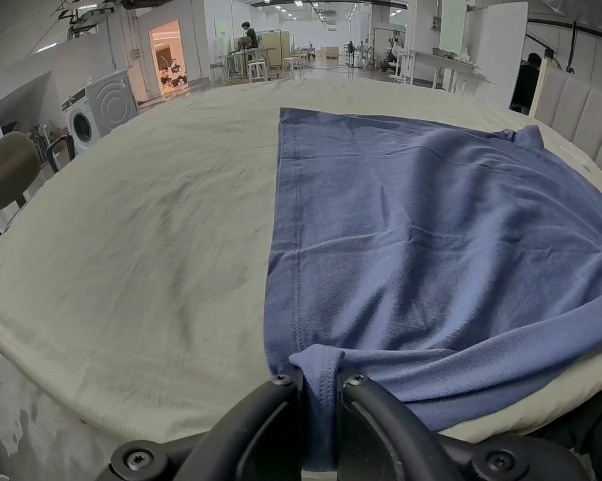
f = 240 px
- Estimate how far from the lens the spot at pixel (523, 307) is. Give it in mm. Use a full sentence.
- The spot at pixel (523, 307) is at a depth of 105 mm.
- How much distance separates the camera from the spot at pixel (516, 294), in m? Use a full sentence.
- Along the camera's viewing axis, the spot at pixel (516, 294) is 0.112 m out.
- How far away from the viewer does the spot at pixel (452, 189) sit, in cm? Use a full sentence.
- Looking through the camera, the spot at pixel (452, 189) is about 19.7 cm away.
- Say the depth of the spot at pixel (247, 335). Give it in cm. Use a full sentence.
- Looking through the camera, the spot at pixel (247, 335) is about 11.6 cm away.
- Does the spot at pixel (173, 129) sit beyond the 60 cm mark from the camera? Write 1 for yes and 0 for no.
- 0
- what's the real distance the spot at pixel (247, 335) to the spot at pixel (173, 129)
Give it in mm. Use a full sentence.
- In the real scene, the spot at pixel (247, 335) and the spot at pixel (173, 129) are separated by 496 mm, point to point.
